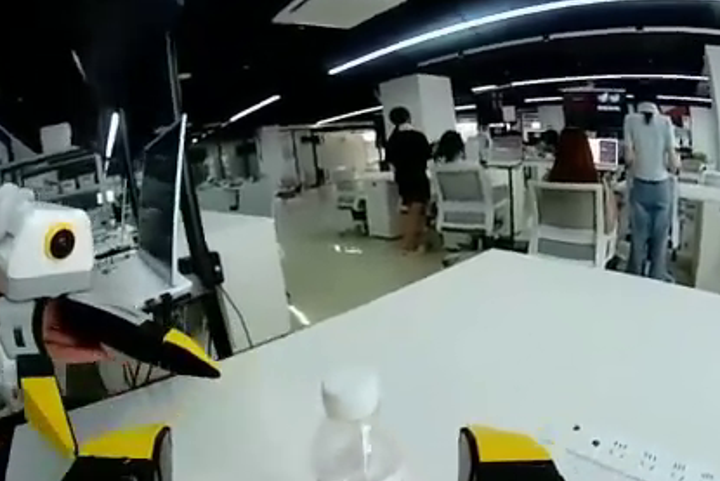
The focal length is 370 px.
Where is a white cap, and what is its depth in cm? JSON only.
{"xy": [351, 389], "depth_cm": 19.0}
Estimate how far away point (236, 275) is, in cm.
202.9
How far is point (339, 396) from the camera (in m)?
0.19
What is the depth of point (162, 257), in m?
0.55
